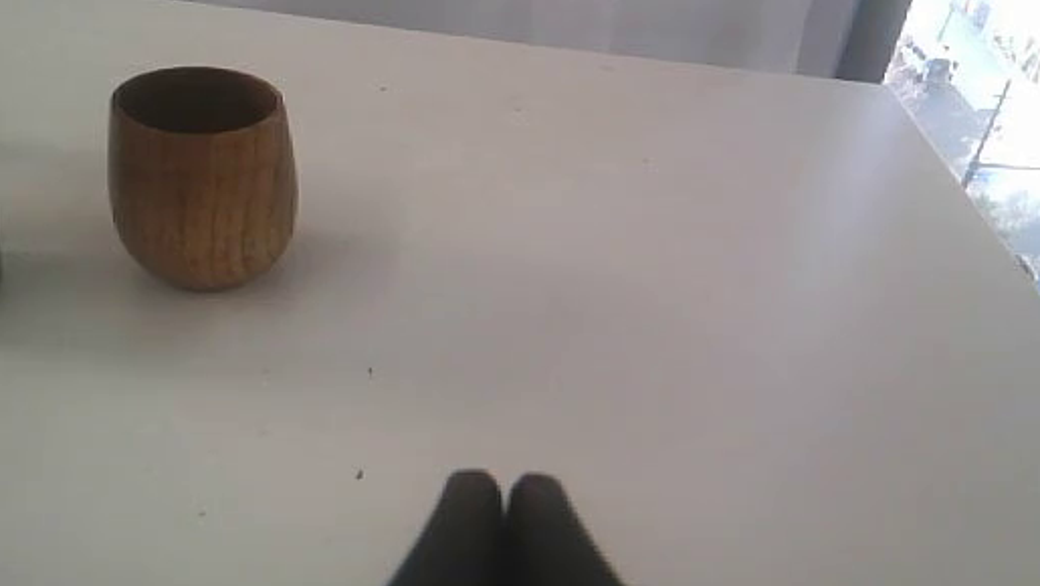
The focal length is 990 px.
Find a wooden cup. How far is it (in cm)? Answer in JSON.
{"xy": [202, 158], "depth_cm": 41.2}
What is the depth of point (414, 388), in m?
0.414
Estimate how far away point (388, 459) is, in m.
0.378
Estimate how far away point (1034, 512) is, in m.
0.396
